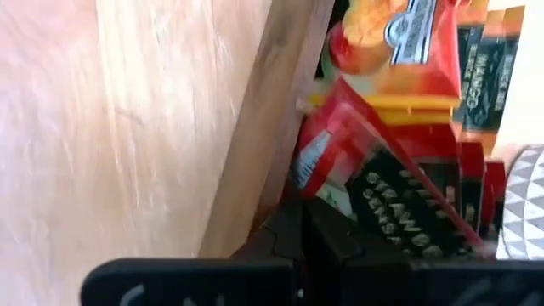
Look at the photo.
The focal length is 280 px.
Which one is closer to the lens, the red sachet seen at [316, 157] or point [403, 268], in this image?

Point [403, 268]

